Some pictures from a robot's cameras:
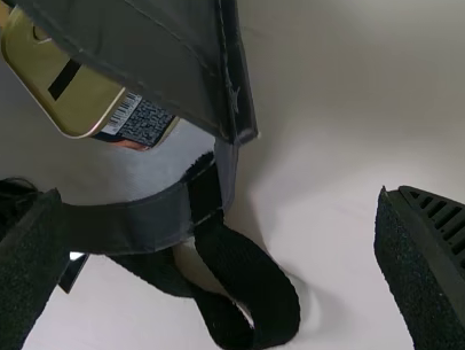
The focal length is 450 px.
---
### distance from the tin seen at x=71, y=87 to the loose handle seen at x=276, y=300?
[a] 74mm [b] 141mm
b

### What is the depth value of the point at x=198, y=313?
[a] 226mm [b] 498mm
a

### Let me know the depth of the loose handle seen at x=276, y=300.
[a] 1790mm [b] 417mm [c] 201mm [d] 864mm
c

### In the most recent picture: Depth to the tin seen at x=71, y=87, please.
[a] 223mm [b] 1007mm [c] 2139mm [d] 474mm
a

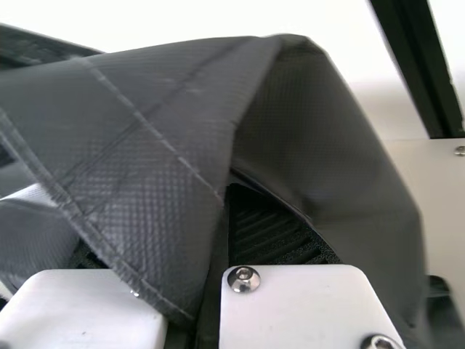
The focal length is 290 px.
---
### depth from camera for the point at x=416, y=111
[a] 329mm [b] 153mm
a

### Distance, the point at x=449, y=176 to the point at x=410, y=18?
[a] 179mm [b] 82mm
a

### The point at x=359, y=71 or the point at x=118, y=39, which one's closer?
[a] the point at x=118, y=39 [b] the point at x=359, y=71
b

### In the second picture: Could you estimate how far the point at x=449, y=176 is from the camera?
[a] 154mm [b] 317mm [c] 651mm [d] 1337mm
b

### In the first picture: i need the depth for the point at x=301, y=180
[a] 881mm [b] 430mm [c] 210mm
c

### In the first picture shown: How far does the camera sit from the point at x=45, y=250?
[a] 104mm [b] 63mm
a

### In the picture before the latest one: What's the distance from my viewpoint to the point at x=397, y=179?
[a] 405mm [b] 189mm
b

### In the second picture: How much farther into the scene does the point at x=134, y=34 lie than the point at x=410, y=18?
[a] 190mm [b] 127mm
a

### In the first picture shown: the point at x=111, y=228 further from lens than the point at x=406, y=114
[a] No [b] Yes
b

